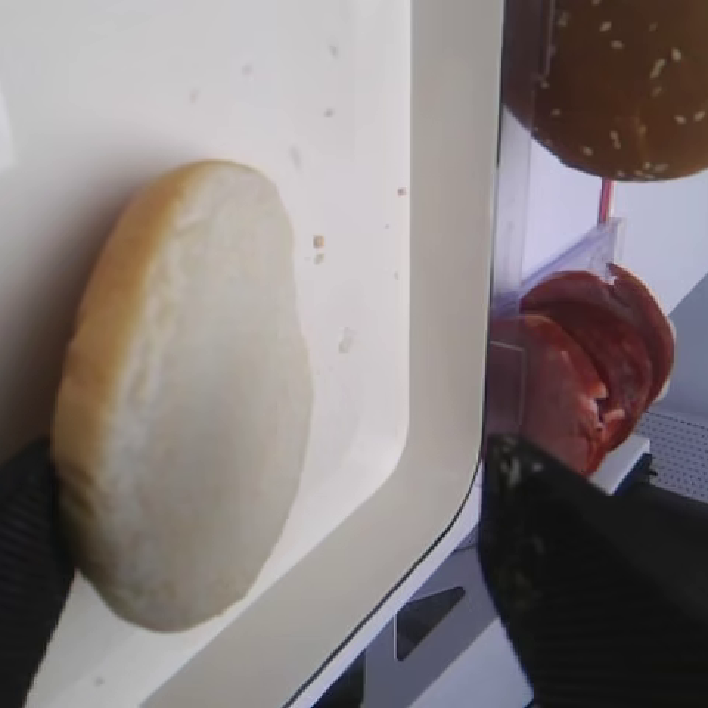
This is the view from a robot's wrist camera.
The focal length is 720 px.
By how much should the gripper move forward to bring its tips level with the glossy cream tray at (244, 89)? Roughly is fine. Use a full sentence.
For the fingertips to be even with the glossy cream tray at (244, 89), the arm must advance 7 cm.
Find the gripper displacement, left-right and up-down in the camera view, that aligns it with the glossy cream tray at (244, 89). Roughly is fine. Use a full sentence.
In the plane at right angles to the fingers, the tool must move to align with the glossy cream tray at (244, 89) by 1 cm to the left and 6 cm up.
